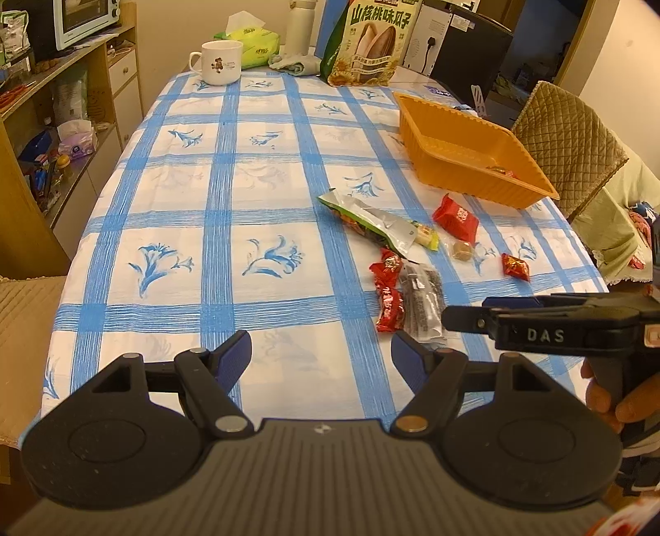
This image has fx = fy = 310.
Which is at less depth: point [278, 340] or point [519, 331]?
Between point [278, 340] and point [519, 331], the one closer to the camera is point [519, 331].
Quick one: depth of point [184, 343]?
Measured from the camera, point [184, 343] is 22.3cm away.
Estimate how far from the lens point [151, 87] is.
Point [151, 87] is at a depth of 111.5cm.
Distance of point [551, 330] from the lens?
Point [551, 330] sits 12.9cm from the camera.
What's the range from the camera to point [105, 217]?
The range from the camera to point [105, 217] is 28.1cm.
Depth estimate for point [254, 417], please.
Point [254, 417] has a depth from the camera of 20.0cm.
